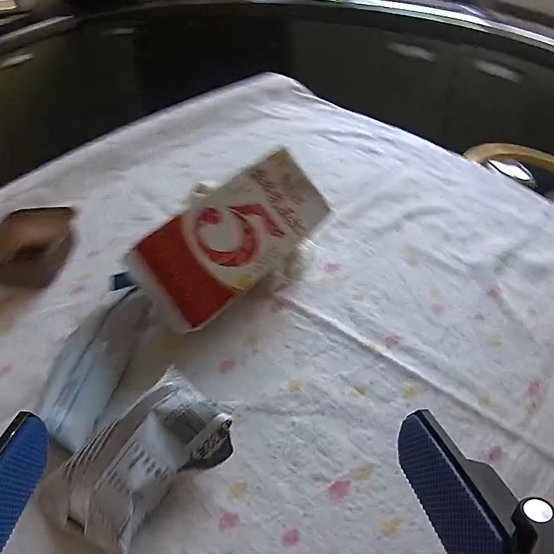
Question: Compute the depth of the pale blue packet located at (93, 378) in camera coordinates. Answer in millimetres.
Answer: 201

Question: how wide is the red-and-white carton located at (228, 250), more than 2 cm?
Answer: yes

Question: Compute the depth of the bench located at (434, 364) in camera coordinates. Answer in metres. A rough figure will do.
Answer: 0.21

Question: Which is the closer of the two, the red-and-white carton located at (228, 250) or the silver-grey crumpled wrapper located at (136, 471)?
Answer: silver-grey crumpled wrapper

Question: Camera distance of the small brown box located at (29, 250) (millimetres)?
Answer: 293

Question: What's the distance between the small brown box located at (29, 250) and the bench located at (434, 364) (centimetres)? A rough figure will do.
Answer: 27

